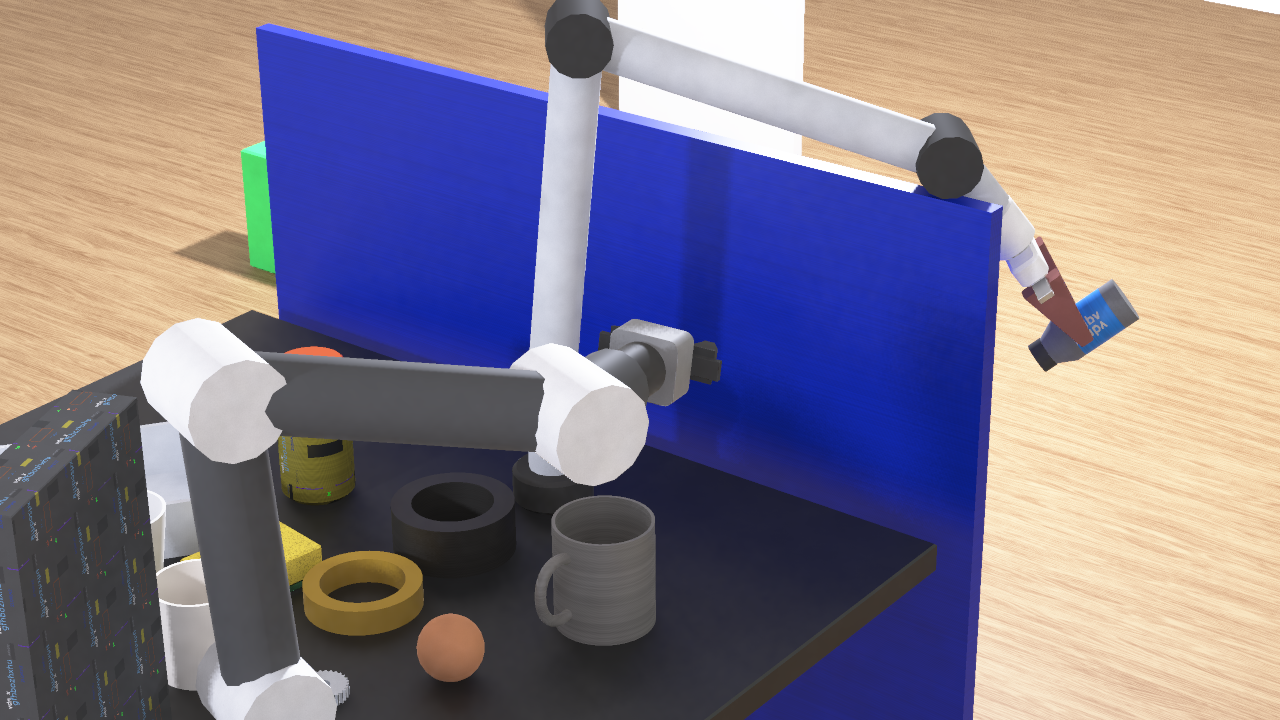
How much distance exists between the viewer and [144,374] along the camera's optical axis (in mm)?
1732

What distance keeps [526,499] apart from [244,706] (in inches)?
21.42

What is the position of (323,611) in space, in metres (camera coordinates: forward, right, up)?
(2.101, -0.275, -0.218)

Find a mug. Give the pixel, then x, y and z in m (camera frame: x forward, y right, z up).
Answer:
(601, 571), at (2.050, -0.033, -0.179)

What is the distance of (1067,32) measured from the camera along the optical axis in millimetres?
6092

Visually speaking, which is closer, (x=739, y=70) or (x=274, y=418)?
(x=274, y=418)

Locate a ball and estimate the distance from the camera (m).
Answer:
[450, 647], 2.000 m

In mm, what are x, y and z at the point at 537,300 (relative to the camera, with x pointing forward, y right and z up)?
(2222, -94, 55)

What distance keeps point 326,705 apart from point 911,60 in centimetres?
428.9

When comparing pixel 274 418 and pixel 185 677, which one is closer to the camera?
pixel 274 418

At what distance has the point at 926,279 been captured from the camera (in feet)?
7.218

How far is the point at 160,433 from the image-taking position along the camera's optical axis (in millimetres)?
2351

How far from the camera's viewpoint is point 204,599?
81.68 inches

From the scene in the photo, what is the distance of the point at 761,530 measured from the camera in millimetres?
2261

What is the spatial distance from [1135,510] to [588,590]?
197.3cm

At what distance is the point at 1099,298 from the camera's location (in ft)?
7.375

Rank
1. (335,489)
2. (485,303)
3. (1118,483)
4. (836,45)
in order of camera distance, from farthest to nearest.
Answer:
1. (836,45)
2. (1118,483)
3. (485,303)
4. (335,489)

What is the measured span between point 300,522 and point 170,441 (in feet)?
0.566

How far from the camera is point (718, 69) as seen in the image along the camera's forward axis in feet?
6.968
